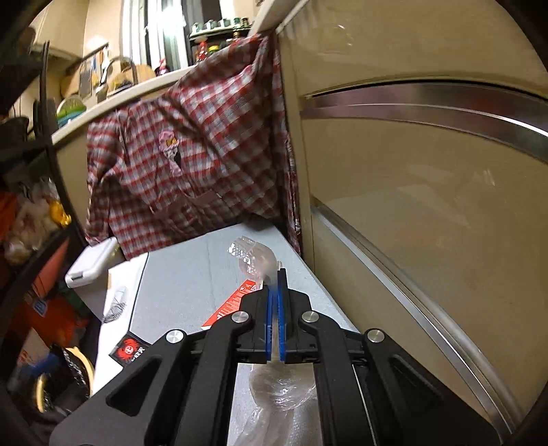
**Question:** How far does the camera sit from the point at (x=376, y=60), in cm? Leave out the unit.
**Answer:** 12

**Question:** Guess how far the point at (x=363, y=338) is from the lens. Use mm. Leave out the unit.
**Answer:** 66

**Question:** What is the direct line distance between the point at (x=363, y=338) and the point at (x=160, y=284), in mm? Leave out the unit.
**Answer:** 477

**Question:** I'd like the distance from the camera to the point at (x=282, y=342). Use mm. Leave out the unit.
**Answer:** 69

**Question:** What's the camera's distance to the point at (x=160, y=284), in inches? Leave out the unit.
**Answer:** 17

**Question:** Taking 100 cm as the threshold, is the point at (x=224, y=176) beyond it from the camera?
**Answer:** no

